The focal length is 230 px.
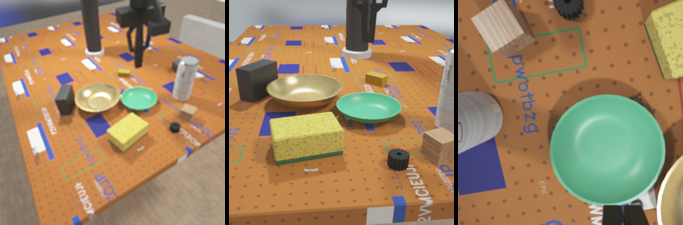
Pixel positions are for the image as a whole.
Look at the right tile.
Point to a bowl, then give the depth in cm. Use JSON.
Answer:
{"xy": [607, 150], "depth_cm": 24.4}

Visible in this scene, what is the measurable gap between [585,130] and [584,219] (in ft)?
0.344

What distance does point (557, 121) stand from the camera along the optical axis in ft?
0.830

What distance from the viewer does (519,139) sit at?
10.32 inches

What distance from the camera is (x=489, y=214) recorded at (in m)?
0.279

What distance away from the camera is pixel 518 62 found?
25.1cm

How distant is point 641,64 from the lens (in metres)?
0.231

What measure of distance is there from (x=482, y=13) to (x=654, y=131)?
193 millimetres

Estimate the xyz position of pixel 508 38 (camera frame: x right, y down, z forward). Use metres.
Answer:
(-0.054, -0.066, 0.214)

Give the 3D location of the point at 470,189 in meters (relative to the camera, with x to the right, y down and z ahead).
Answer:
(-0.112, 0.088, 0.279)

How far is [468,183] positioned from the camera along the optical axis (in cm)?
27.8

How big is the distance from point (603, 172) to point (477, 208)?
152 mm

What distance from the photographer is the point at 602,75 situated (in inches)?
9.41

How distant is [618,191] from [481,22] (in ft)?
0.690

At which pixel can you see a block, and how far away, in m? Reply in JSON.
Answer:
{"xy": [503, 28], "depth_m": 0.214}

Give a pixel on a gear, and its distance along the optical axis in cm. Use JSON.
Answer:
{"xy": [569, 8], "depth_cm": 21.8}

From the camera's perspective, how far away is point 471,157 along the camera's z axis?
0.273 m
